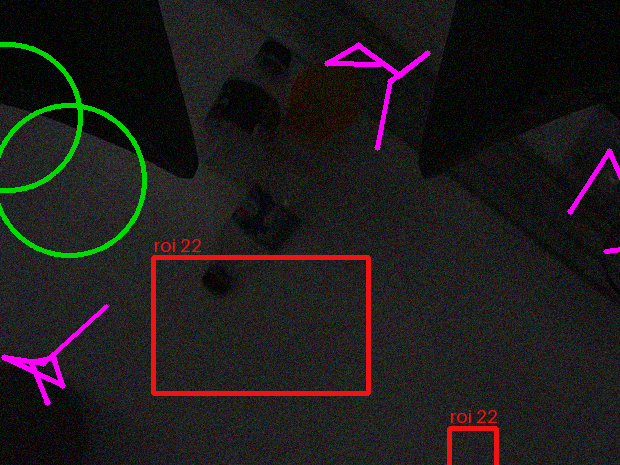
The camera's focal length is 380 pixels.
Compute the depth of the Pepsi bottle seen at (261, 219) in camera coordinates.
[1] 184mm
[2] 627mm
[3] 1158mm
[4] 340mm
[4] 340mm
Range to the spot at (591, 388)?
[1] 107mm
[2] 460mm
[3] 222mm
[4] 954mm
[2] 460mm
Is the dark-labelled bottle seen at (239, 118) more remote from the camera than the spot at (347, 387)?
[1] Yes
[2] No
[2] No
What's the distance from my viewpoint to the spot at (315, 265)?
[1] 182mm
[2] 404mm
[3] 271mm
[2] 404mm
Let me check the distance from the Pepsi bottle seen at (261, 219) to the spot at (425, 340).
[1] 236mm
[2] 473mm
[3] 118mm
[1] 236mm
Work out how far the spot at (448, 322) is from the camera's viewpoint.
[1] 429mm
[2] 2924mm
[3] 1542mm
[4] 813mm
[1] 429mm
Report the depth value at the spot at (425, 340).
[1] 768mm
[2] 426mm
[2] 426mm
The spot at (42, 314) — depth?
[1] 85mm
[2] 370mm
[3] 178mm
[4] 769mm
[2] 370mm
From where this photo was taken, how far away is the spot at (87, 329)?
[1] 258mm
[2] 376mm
[2] 376mm
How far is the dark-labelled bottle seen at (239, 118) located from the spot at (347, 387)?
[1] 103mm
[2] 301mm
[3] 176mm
[2] 301mm
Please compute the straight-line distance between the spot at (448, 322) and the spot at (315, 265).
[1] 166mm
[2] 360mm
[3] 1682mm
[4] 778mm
[1] 166mm
